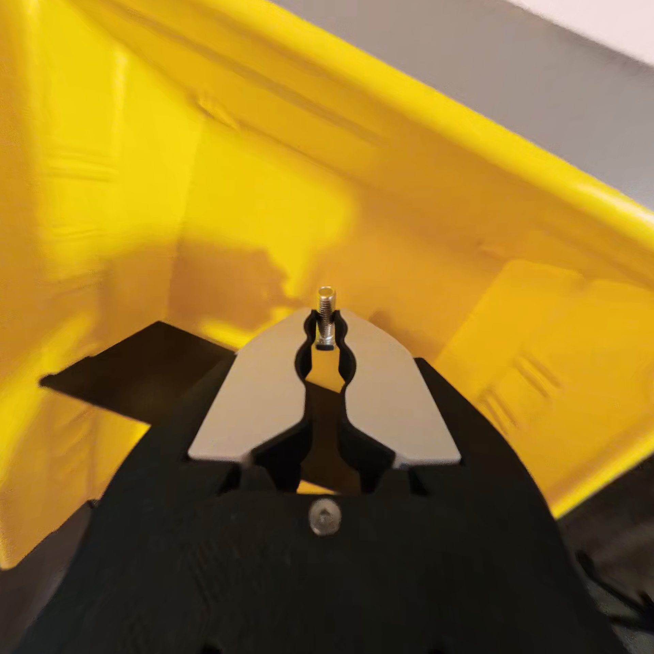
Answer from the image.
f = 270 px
distance from the surface at (391, 121) to the surface at (476, 346) ... 13.1cm
the surface at (633, 251) range from camera ... 6.9cm
which nearer the surface at (480, 419) vs the small bolt located at (325, 320) ... the surface at (480, 419)
more remote of the surface at (529, 71) and the surface at (557, 206) ... the surface at (529, 71)
